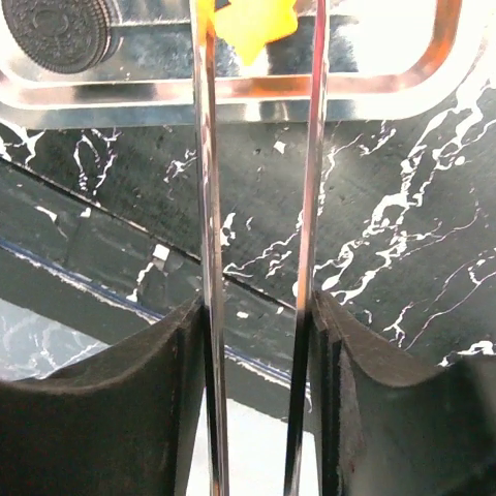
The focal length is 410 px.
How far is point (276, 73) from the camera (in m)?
0.202
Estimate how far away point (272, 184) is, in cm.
23.8
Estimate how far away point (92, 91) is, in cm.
21.2
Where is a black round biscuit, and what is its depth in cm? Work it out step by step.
Position in the image: (64, 36)
Edge pixels: (14, 37), (109, 37)
Size in the image = 109 − 14 = 95 px
Physical size ≈ 4.4 cm
Distance from the camera = focal length × physical size / size in the image = 410 × 4.4 / 95 = 19.0 cm
